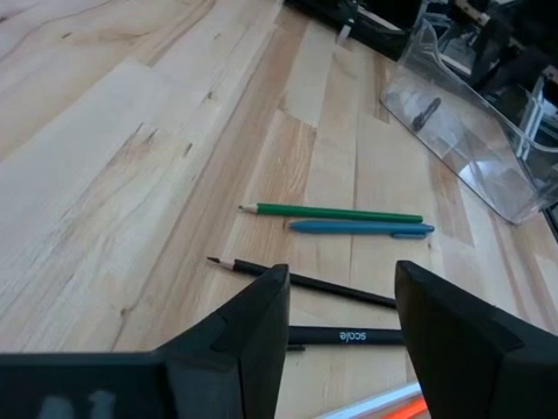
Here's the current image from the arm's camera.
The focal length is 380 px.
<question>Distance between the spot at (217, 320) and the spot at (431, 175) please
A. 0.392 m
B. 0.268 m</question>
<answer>A</answer>
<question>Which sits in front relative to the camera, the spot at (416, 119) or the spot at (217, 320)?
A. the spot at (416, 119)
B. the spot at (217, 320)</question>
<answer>B</answer>
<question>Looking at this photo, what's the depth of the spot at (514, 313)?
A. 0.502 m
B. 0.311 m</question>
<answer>B</answer>
